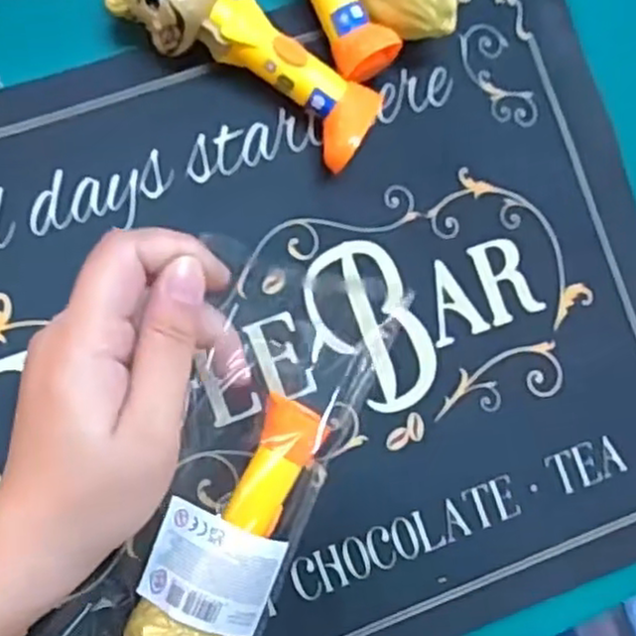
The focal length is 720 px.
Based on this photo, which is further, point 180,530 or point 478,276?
point 478,276

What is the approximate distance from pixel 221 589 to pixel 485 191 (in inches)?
8.57

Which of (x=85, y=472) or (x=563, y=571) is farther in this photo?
(x=563, y=571)

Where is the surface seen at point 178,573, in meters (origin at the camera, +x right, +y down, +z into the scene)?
(-0.053, 0.096, 0.254)

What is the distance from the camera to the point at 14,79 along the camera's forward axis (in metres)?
0.32

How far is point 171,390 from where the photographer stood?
0.795 ft

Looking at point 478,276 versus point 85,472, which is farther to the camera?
point 478,276

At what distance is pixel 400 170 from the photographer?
34.7 cm

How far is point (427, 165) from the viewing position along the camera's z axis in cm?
35.1

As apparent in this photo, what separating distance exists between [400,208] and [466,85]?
6.8 cm

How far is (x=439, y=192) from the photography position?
0.35m

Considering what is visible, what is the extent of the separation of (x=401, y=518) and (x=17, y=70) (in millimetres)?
262

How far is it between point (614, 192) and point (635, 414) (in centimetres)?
10.5

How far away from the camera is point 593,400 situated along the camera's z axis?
0.35 meters

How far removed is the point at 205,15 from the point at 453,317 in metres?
0.17

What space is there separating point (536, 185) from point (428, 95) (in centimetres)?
6.6

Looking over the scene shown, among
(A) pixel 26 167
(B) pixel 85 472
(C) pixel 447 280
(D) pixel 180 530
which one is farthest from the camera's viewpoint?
(C) pixel 447 280

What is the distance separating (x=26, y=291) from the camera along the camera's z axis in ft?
0.99

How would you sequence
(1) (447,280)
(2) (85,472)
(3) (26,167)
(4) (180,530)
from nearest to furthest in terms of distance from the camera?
(2) (85,472) < (4) (180,530) < (3) (26,167) < (1) (447,280)

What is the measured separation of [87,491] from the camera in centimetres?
22.6

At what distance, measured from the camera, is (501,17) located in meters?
0.37

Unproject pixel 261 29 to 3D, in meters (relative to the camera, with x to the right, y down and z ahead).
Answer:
(-0.026, -0.118, 0.316)

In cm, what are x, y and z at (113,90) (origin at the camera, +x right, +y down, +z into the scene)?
(-9.2, -9.9, 32.6)
